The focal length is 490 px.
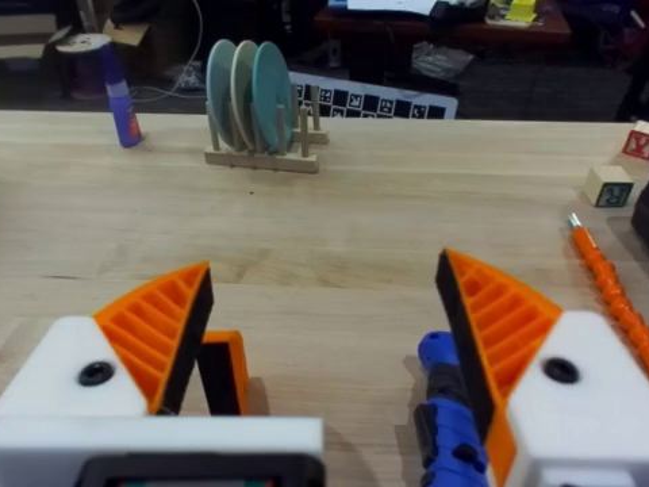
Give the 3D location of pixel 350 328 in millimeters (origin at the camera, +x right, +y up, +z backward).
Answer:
(20, -63, -372)

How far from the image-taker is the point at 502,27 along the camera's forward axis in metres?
1.30

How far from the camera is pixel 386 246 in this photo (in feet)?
1.46

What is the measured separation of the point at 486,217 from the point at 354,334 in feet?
0.65

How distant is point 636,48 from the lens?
10.899 ft

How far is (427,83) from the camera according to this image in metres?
2.85

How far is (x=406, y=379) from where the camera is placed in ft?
1.11

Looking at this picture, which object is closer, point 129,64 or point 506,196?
point 506,196

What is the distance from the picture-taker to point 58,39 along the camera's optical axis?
2959 millimetres

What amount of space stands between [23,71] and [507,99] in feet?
9.61

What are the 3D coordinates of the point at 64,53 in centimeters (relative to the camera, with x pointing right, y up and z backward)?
(-154.2, 112.7, -288.0)

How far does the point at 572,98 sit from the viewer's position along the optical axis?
284.3 centimetres

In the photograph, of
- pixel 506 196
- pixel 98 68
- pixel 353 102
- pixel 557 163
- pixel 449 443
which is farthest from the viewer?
pixel 98 68

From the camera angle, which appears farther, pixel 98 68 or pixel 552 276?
pixel 98 68

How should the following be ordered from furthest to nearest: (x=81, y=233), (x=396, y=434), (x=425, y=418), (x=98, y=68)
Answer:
(x=98, y=68) > (x=81, y=233) > (x=396, y=434) > (x=425, y=418)

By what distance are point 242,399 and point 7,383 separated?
17.1cm

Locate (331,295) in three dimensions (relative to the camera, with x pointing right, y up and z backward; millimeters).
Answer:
(6, -42, -399)

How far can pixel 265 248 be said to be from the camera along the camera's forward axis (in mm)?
443

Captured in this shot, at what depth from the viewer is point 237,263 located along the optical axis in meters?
0.43

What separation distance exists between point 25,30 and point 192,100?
3.980ft

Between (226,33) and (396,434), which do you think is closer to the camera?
(396,434)

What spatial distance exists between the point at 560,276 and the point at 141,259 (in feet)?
1.18

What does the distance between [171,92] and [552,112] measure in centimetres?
221.0
